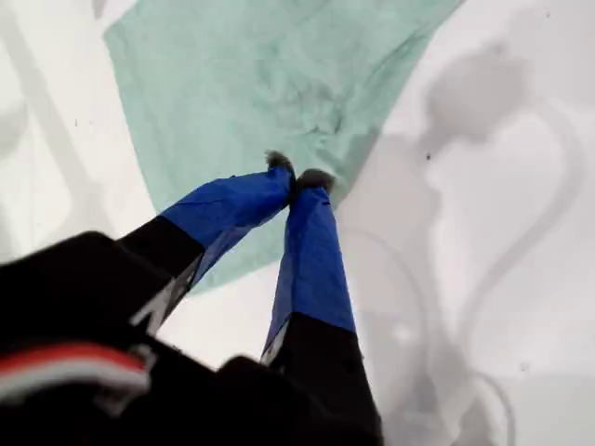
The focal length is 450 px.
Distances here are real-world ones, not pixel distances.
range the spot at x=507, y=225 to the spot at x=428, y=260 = 1.9 inches
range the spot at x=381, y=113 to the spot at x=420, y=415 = 7.3 inches
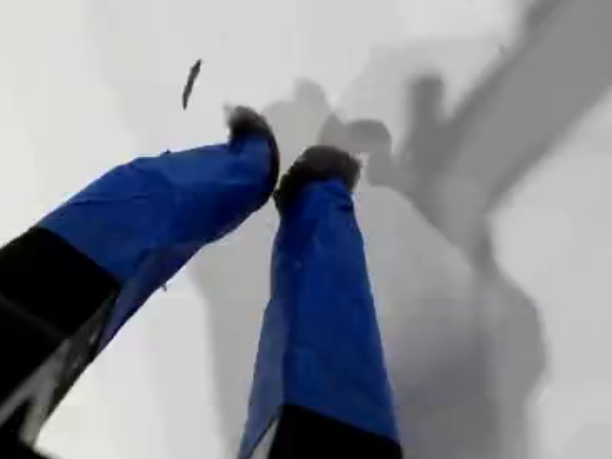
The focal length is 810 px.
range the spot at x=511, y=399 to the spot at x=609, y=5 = 2.6 inches
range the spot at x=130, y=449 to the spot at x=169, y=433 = 0.5 inches
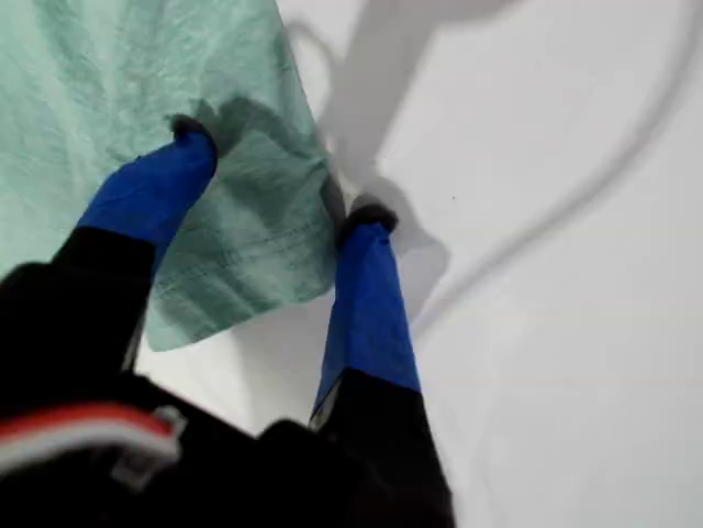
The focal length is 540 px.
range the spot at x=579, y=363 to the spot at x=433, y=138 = 3.4 inches
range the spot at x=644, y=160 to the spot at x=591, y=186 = 0.5 inches
